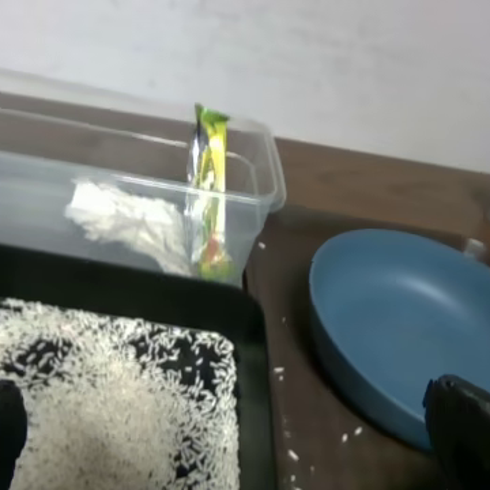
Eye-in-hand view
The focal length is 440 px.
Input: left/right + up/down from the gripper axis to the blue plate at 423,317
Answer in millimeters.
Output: 170 millimeters right, 147 millimeters down
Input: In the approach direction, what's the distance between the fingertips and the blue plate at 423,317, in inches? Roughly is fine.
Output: 9 inches
